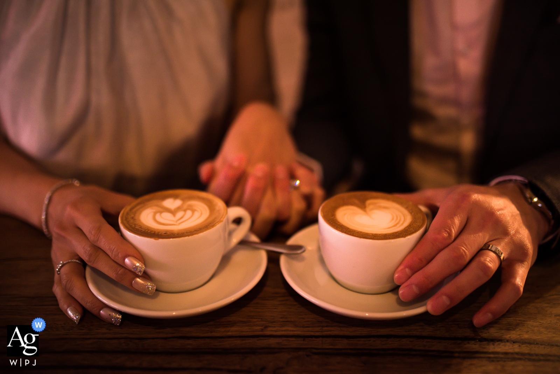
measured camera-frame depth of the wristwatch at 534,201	38.0 cm
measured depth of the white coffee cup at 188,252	33.2 cm
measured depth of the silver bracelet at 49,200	40.4 cm
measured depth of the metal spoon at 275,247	39.0 cm
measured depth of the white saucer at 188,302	33.7 cm
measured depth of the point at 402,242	32.1 cm
